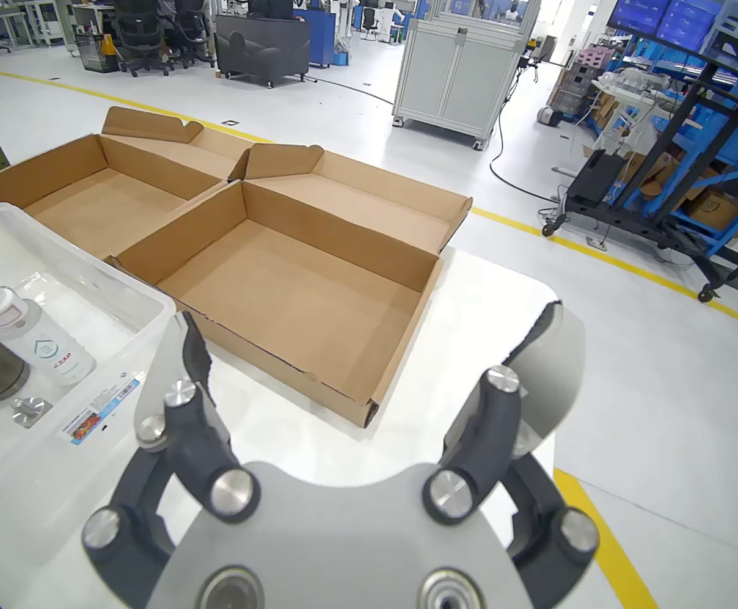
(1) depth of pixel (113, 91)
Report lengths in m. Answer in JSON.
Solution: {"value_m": 2.29}
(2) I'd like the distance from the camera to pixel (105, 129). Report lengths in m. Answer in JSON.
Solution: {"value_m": 0.46}
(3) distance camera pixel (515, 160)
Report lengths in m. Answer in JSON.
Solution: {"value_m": 2.29}
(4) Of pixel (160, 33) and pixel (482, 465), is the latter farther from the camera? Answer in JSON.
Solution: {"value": false}
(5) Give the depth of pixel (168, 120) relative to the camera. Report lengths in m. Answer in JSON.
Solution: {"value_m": 0.57}
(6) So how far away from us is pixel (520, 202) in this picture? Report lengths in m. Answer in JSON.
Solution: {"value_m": 1.85}
